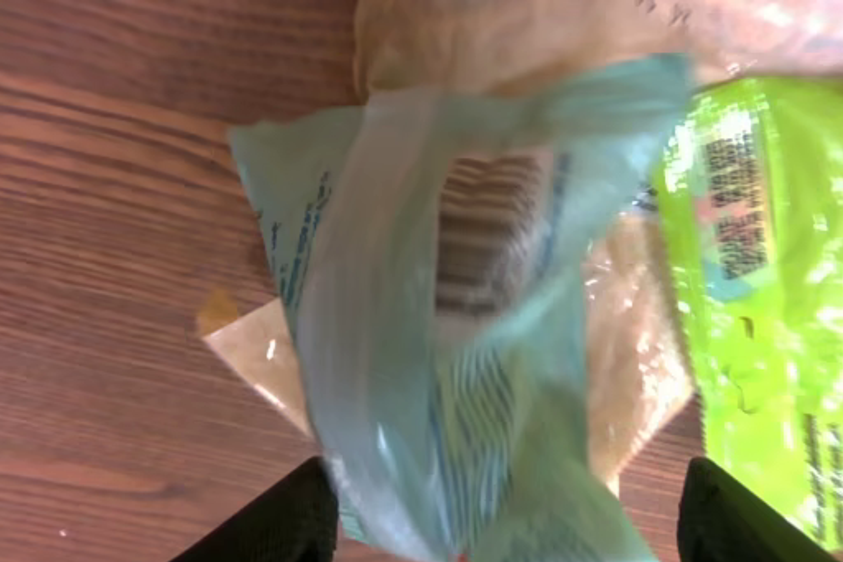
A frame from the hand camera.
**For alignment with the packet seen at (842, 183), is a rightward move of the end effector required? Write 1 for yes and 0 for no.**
1

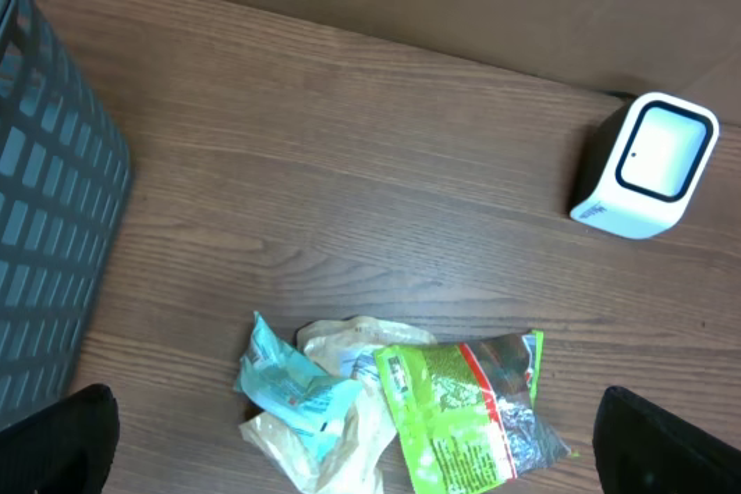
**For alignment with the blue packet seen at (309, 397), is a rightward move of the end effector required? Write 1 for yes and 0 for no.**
0

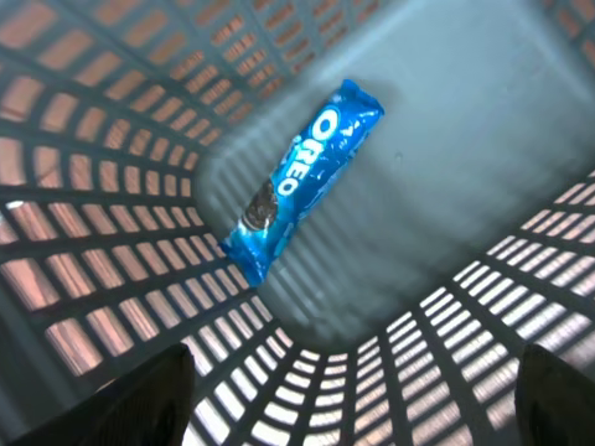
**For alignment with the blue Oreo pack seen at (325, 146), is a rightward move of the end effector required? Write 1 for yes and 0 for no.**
0

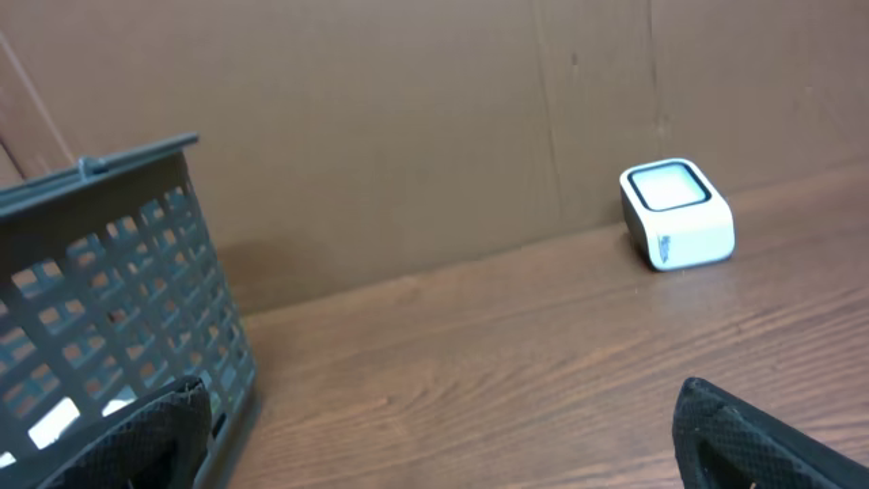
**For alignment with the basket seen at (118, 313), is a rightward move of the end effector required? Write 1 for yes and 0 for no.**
0

